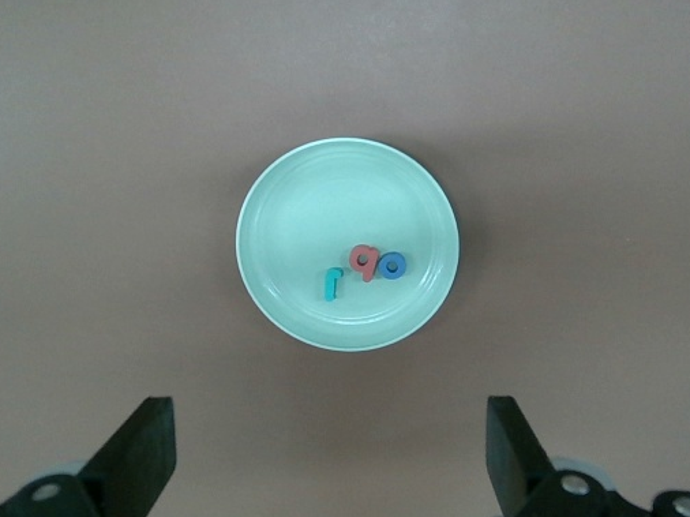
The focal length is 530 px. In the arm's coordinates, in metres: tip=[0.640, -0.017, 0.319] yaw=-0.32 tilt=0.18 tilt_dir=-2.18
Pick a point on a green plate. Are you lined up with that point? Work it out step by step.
Green plate: pixel (332, 195)
Going straight down, the gripper lands at: (372, 184)
Gap right in the image ≈ -0.037 m
Gap up in the image ≈ -0.010 m
Image right, in the arm's axes = (cos(yaw), sin(yaw)) = (cos(-0.32), sin(-0.32)) = (0.949, -0.315)
Image up, in the arm's axes = (-sin(yaw), cos(yaw)) = (0.315, 0.949)
Move = gap right × image right + gap up × image up = -0.037 × (0.949, -0.315) + (-0.010) × (0.315, 0.949) = (-0.038, 0.002) m
Target = tip + move = (0.640, -0.017) + (-0.038, 0.002) = (0.602, -0.015) m
Distance to move = √((-0.038)² + 0.002²) = 0.038 m
Lined up (within 0.02 m)? 0.038 ≥ 0.02, so no
